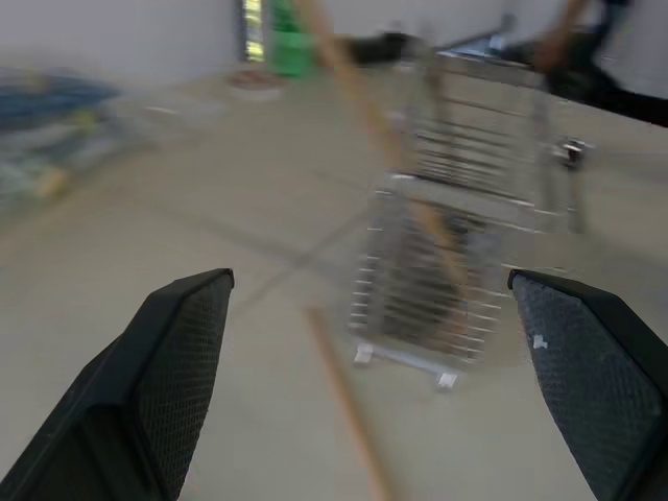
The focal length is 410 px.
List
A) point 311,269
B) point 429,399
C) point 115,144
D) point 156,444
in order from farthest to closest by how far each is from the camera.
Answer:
point 115,144
point 311,269
point 429,399
point 156,444

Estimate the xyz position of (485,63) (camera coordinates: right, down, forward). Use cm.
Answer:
(11.5, -14.4, 31.2)

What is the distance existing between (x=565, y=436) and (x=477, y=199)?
12.2 centimetres

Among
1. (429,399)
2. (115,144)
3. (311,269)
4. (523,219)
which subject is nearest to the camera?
(523,219)

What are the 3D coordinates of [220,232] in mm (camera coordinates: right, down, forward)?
(-100, -17, 366)

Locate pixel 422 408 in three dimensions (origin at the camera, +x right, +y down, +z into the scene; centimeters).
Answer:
(5.4, 9.6, 25.3)

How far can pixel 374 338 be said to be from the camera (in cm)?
27.4

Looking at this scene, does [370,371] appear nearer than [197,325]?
No

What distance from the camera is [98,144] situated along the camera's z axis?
0.425m

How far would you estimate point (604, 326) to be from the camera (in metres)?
0.067

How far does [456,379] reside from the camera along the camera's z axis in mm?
268

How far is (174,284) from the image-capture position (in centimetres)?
8.4

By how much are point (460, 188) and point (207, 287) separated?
0.136 meters

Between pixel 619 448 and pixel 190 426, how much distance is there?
7.2 centimetres

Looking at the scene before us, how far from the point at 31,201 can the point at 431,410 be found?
14.98 inches

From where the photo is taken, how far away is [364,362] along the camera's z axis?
0.901 feet

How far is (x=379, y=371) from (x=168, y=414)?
0.714 feet

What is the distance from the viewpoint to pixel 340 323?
0.976 ft

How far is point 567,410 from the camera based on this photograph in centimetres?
7.8

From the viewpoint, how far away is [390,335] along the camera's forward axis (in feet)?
0.914

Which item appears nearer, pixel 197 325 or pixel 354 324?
pixel 197 325

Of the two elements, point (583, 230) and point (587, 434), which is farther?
point (583, 230)
